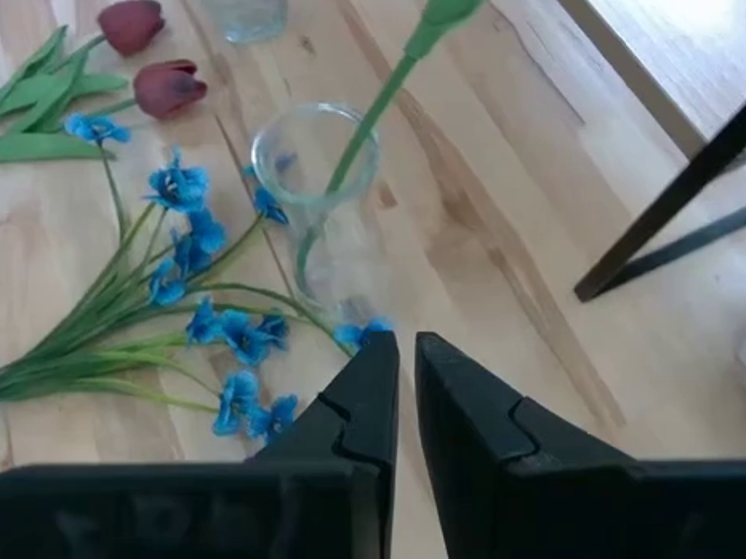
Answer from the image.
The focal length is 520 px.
1. For a straight-on approach to the dark red tulip at x=168, y=88, what lateral and vertical repositioning does the gripper need first?
Left by 14.4 cm, then up by 4.6 cm.
2. I want to point straight at the blue bloom at x=239, y=393. In my camera view, up or down?
Down.
3. How much reach is still needed along the approach axis to get level with the blue bloom at x=239, y=393?
About 13.5 cm.
4. Sideways adjustment for the blue bloom at x=239, y=393?
Left by 7.7 cm.
5. Depth of the dark red tulip at x=168, y=88 from the viewer?
About 34.6 cm.
